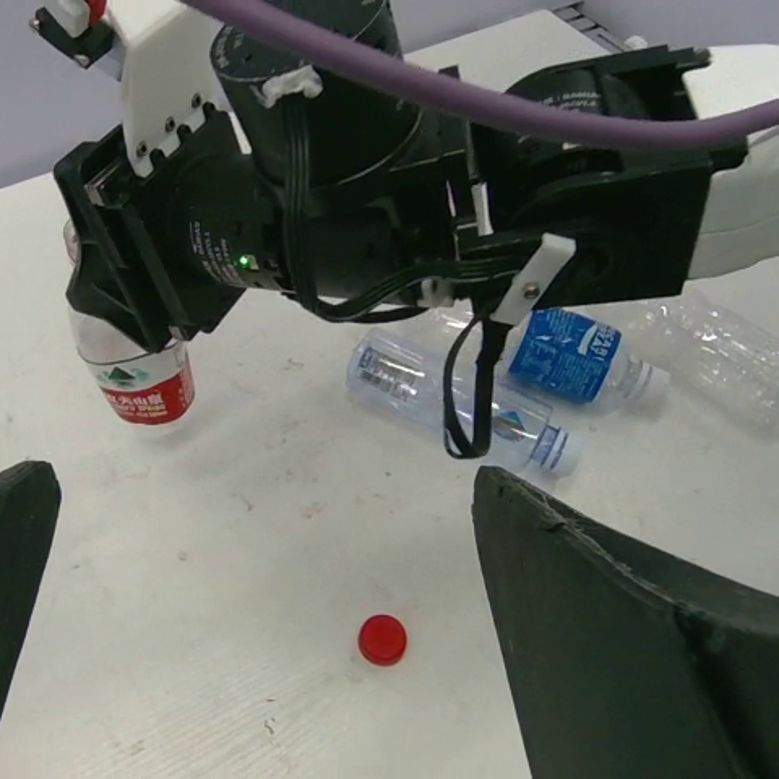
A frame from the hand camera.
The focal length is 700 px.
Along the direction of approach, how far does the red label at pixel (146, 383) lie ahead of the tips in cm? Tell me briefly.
That'd be 20.4 centimeters.
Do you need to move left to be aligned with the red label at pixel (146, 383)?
yep
